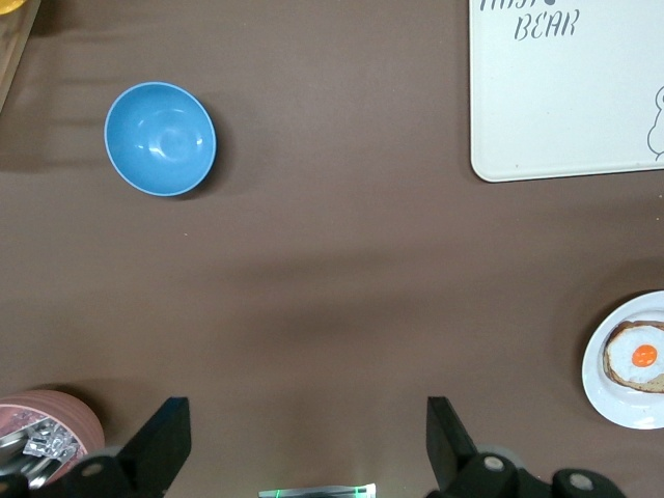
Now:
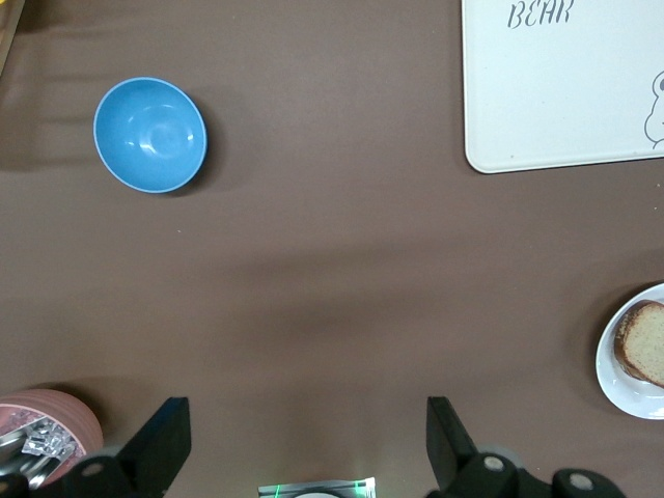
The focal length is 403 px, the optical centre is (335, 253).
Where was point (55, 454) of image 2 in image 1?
[56, 456]
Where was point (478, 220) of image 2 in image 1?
[483, 228]
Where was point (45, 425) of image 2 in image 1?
[46, 427]
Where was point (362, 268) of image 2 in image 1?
[367, 273]
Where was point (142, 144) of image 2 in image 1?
[151, 148]
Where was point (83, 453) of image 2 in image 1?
[84, 454]
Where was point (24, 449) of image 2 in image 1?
[25, 450]
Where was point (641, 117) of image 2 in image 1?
[644, 129]
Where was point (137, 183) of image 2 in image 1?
[146, 186]
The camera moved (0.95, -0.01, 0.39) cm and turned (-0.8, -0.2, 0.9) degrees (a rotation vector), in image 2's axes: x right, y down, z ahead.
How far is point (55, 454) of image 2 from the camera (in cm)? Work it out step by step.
Same point in image 1: (56, 456)
Lens distortion: small
Without the rotation = (56, 456) rotated by (0.8, 0.2, -0.9) degrees = (63, 453)
Disparity in x = 63 - 55 = 8 px, too small to triangulate
Depth ~ 58.9 cm
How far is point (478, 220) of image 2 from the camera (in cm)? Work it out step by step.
Same point in image 1: (483, 228)
Lens distortion: small
Without the rotation = (483, 228) rotated by (0.8, 0.2, -0.9) degrees = (484, 220)
Disparity in x = 484 - 478 = 6 px, too small to triangulate
Depth ~ 56.3 cm
